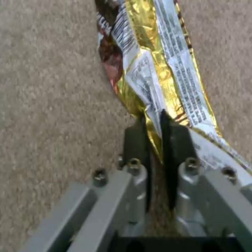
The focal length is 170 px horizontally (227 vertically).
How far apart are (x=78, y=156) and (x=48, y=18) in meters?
0.090

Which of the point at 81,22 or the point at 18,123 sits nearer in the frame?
the point at 18,123

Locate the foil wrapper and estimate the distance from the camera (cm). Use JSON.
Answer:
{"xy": [158, 66], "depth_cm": 13.0}

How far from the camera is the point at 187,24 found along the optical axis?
15.7cm

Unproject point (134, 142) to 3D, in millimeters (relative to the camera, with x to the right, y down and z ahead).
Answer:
(5, 7, 103)

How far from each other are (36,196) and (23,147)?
0.025 m

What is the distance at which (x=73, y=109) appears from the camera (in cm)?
12.4

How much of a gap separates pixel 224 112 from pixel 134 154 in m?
0.089

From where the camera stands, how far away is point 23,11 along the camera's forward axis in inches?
5.50

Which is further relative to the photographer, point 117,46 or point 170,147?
point 117,46

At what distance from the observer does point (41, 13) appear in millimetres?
141

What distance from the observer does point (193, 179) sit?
3.23 inches

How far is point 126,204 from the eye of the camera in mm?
74

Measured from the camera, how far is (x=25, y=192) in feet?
0.350

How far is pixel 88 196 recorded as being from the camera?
0.247 feet

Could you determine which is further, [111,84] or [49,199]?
[111,84]

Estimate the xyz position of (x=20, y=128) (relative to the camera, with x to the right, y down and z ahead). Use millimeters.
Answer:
(-69, 1, 116)

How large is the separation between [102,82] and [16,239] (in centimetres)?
9.0
